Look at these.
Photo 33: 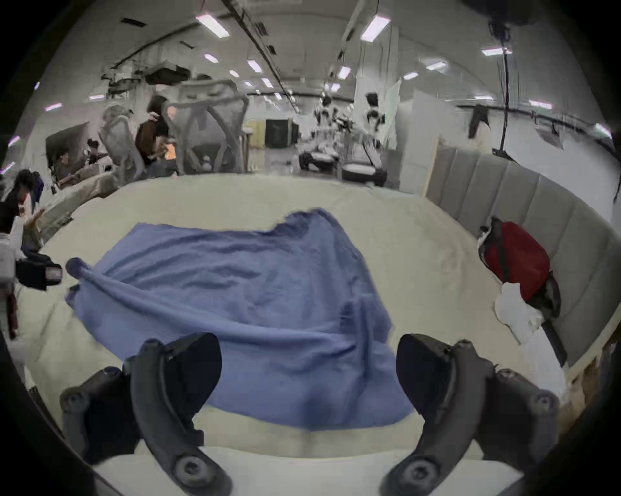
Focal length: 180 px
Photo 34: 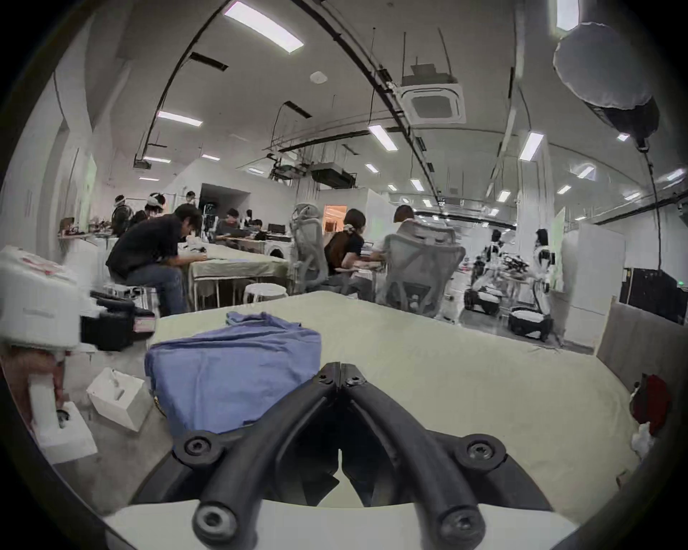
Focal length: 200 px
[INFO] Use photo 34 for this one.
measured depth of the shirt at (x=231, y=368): 18 in
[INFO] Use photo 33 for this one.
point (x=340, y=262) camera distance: 13 in
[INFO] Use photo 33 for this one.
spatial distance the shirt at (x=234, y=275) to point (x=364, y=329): 8 in
